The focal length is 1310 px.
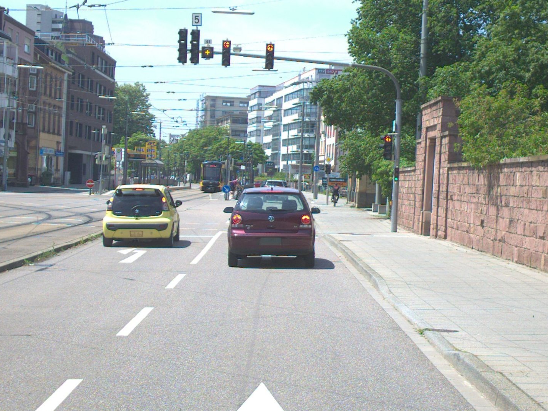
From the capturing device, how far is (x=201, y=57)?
137 ft

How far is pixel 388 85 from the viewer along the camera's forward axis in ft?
168

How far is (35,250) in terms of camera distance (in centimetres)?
2554

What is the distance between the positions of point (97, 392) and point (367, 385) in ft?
6.62

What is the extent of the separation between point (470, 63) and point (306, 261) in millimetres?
24921

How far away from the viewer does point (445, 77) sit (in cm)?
4987

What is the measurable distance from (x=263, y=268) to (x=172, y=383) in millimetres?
13353

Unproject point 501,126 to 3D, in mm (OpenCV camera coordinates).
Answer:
(4700, -1628, 27110)

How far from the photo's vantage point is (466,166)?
3301cm

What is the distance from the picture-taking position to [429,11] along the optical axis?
2139 inches

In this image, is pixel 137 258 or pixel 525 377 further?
pixel 137 258

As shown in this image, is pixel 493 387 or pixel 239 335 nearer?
pixel 493 387

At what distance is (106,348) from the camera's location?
12.0 meters

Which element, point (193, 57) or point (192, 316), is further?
point (193, 57)

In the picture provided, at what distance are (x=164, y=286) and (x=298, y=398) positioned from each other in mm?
9775

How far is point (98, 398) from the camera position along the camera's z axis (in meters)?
9.16

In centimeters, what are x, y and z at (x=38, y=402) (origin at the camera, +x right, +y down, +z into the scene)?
(-162, 135, 905)

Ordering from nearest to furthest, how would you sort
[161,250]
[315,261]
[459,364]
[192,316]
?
1. [459,364]
2. [192,316]
3. [315,261]
4. [161,250]

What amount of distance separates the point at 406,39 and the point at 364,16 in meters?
5.57

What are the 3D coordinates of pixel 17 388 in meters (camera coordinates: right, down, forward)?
(-1.88, 1.34, 9.64)

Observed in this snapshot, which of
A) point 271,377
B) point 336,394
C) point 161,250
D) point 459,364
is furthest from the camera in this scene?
point 161,250

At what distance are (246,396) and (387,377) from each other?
148cm

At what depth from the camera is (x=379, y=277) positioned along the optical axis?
21.1 meters
